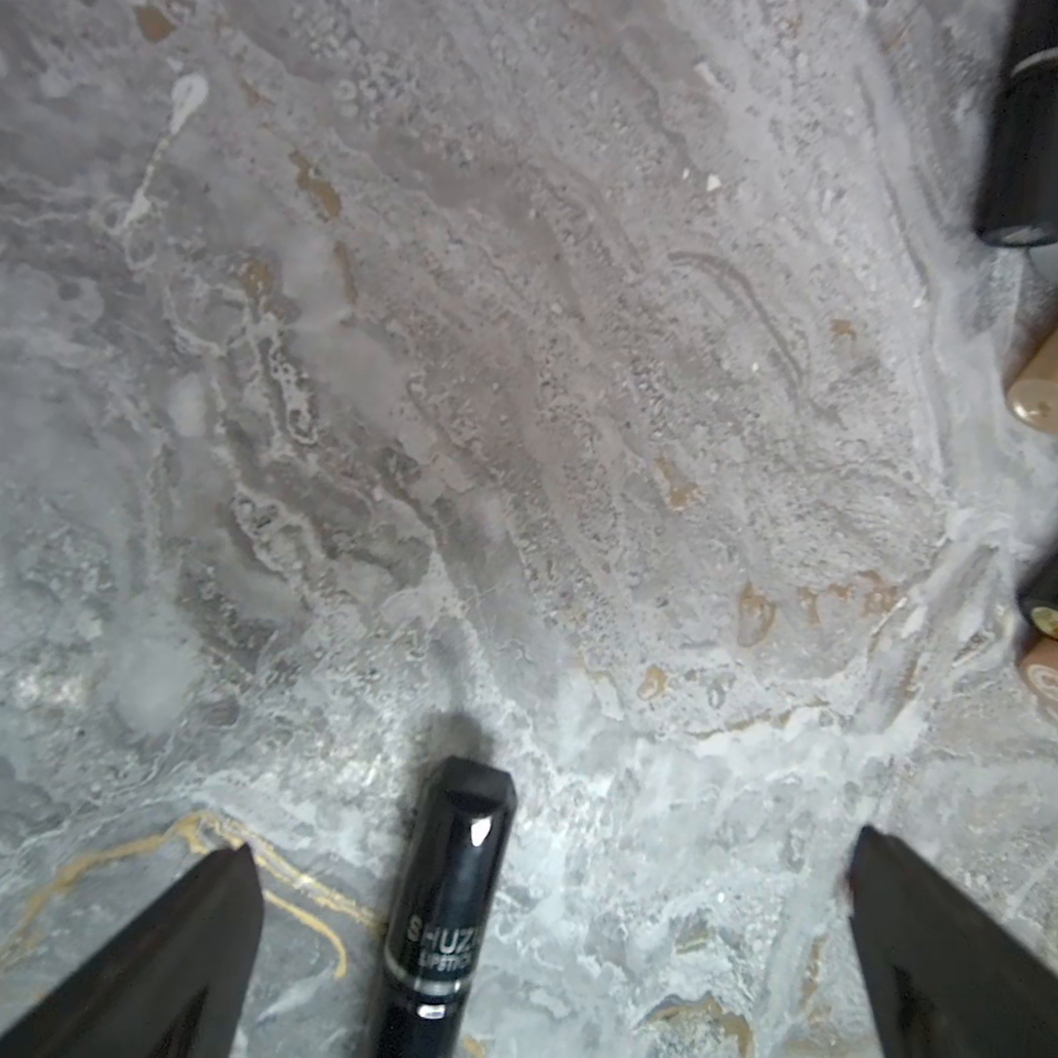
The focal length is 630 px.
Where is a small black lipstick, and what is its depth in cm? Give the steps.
Position in the image: (452, 857)
Edge pixels: (396, 902), (485, 924)
Size in the image = sqrt((485 - 396)^2 + (924 - 902)^2) = 92 px
Physical size ≈ 1.9 cm
Distance = focal length * physical size / size in the image = 630 * 1.9 / 92 = 13.0 cm
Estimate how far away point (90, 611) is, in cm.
11.2
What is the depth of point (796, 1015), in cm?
19.1
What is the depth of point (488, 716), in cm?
14.2
